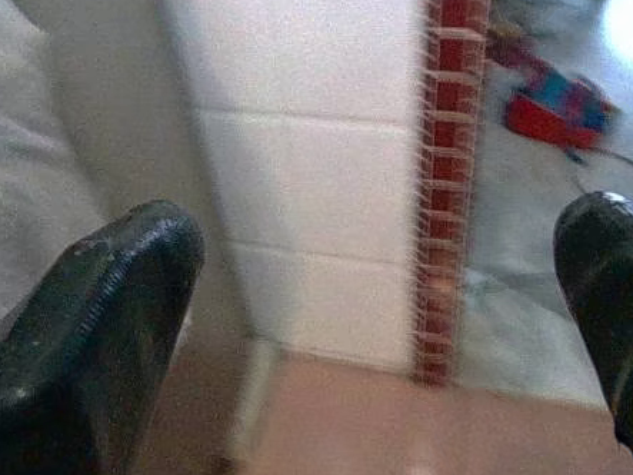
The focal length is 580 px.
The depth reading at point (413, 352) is 91.4 cm.
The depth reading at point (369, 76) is 63.2 cm.
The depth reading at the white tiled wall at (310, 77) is 65.3 cm.
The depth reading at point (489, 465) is 84.2 cm.
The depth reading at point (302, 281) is 88.4 cm.
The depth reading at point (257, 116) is 70.5 cm.
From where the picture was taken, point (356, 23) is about 59.7 cm away.
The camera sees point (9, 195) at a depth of 30.8 cm.
